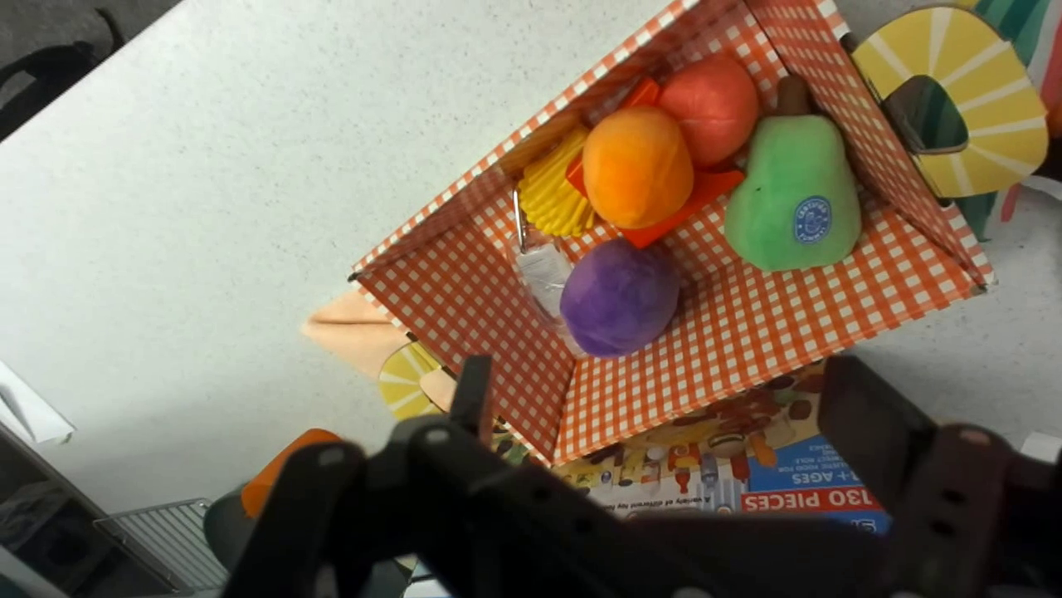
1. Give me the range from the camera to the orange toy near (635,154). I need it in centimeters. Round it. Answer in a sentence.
Along the camera's viewing axis, the orange toy near (635,154) is 28 centimeters out.
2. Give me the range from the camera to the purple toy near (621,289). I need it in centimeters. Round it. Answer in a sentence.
Along the camera's viewing axis, the purple toy near (621,289) is 34 centimeters out.
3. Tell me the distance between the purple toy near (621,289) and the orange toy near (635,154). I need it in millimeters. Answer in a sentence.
The straight-line distance between the purple toy near (621,289) and the orange toy near (635,154) is 87 millimeters.
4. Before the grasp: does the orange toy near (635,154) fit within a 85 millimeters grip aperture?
yes
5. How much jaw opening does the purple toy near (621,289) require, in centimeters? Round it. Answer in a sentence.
The estimated width of the purple toy near (621,289) is 7 centimeters.
